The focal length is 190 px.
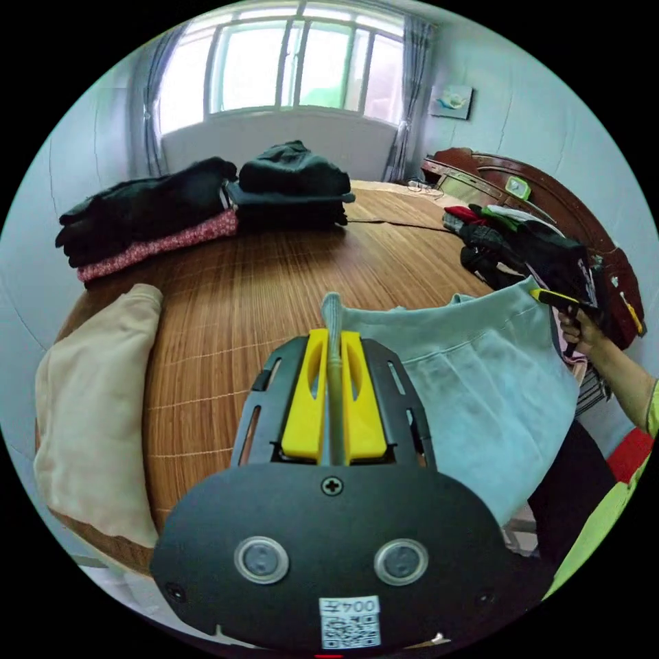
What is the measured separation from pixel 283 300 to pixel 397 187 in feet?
5.305

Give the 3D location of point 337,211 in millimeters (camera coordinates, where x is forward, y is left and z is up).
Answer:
(528, -18, 383)

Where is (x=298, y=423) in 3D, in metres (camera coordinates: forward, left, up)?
(0.069, 0.012, -0.033)

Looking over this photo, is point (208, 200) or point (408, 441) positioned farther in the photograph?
point (208, 200)

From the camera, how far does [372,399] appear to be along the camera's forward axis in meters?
0.079

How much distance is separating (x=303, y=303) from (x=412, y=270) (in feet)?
1.013

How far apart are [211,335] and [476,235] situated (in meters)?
0.957

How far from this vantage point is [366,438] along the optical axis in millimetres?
65

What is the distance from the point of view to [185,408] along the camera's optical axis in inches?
8.40

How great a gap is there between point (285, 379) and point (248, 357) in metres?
0.216

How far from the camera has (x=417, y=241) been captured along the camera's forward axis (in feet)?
1.955

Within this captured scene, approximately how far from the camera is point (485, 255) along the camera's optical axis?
56.9cm

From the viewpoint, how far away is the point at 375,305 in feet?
1.198

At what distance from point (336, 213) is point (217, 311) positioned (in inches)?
17.88

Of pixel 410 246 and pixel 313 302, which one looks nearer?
pixel 313 302

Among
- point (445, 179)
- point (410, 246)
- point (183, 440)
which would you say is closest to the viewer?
point (183, 440)

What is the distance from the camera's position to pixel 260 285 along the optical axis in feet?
1.229

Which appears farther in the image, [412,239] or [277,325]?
[412,239]

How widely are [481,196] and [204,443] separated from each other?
2091mm

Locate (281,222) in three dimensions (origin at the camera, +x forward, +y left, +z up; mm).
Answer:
(507, 149, 335)

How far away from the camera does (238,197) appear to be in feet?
1.310

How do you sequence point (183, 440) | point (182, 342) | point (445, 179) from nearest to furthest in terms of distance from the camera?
point (183, 440)
point (182, 342)
point (445, 179)

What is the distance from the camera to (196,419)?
20.8 cm
